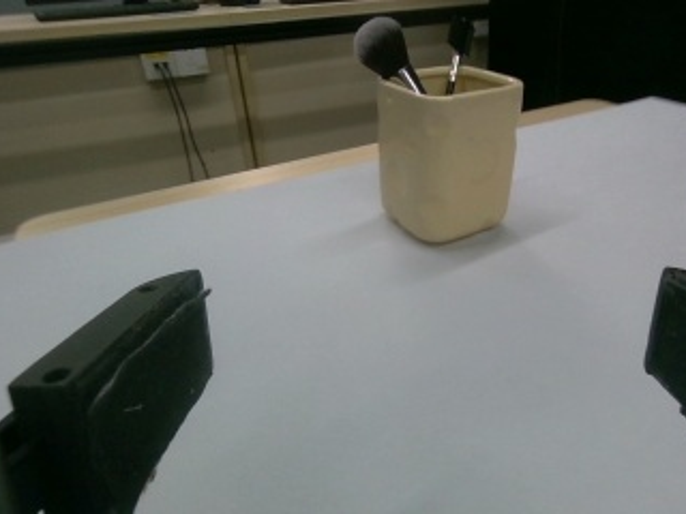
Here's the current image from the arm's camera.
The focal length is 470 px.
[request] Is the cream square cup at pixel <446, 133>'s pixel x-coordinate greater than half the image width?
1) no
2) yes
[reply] 2
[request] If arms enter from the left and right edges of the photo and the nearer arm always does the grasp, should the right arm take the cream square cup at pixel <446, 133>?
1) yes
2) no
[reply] 1
